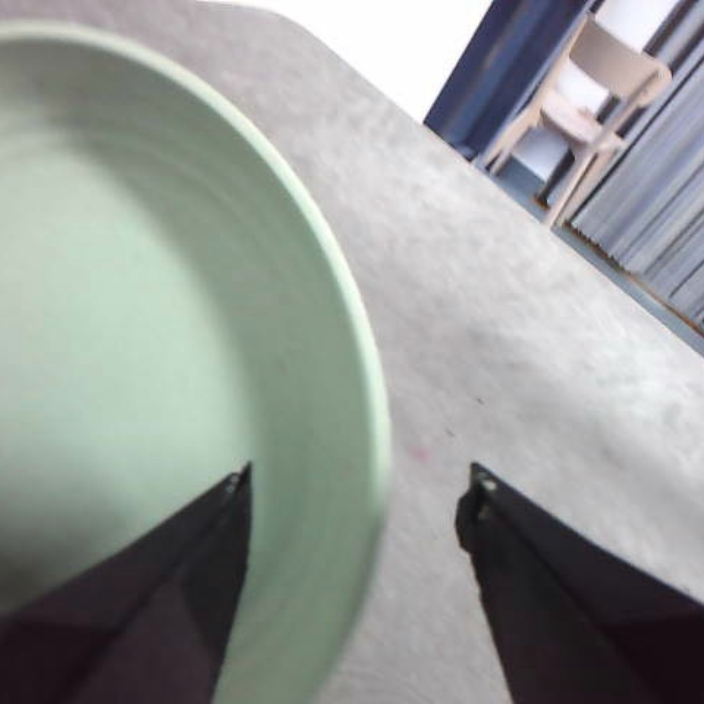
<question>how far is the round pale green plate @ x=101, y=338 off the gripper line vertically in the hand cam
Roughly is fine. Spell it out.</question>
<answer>Eight millimetres up</answer>
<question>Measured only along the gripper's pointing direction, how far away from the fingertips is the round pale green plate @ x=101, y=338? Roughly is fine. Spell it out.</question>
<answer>Sixty-eight millimetres</answer>
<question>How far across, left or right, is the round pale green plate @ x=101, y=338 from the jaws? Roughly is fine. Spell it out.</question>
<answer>Seventy-five millimetres to the left</answer>
